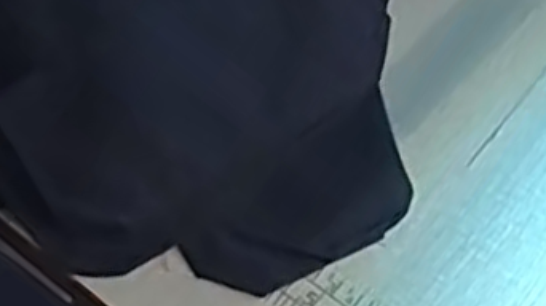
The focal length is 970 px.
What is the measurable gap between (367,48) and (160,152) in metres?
0.106

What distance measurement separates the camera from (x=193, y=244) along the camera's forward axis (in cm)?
39.3

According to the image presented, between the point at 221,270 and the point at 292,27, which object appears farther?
the point at 292,27

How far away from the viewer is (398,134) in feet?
1.365

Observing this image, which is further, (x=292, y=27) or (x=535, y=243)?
(x=292, y=27)

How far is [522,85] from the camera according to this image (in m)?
0.433

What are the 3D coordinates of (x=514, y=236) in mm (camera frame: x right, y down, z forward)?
(99, 34, 394)

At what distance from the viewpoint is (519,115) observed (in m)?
0.424

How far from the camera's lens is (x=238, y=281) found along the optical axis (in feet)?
1.272

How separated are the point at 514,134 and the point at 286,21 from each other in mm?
112

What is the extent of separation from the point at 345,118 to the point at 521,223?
8.6cm

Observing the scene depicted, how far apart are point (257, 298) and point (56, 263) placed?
86 mm

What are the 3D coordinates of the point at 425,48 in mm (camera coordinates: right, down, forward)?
(70, -48, 442)

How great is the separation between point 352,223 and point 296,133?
0.046m

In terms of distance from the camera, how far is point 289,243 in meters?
0.393

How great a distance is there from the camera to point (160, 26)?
417mm

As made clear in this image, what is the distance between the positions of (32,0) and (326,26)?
12.7 cm

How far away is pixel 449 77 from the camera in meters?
0.436

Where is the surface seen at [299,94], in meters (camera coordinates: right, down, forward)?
(0.011, -0.025, 0.415)

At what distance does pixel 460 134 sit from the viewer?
1.377ft
